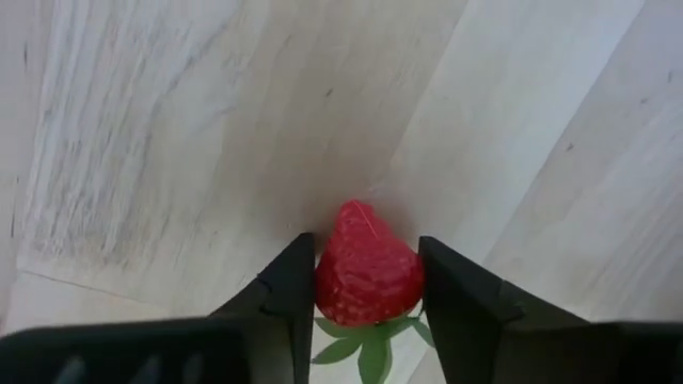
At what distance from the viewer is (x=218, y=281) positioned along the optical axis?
10.5 centimetres

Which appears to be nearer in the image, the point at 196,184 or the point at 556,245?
the point at 196,184

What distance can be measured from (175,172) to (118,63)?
2.9cm

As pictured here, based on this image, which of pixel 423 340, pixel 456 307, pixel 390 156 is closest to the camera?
pixel 456 307

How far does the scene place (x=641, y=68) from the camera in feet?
0.32

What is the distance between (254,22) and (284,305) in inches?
2.63

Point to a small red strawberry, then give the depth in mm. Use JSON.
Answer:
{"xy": [366, 274], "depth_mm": 89}

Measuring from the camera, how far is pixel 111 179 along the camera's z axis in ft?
0.30

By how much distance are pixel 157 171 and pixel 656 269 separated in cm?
17.1

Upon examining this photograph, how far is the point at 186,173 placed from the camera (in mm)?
94

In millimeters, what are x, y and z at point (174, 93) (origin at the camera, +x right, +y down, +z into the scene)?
(-43, -26, 88)

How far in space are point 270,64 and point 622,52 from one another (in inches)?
3.85

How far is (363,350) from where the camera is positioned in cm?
10.8

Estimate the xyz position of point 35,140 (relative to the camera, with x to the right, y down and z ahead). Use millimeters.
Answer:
(-79, -14, 87)

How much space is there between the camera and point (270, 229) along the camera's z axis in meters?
0.10

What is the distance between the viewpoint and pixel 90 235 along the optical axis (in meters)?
0.10

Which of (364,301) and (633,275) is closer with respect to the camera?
(364,301)

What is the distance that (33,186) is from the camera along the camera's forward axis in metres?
0.09
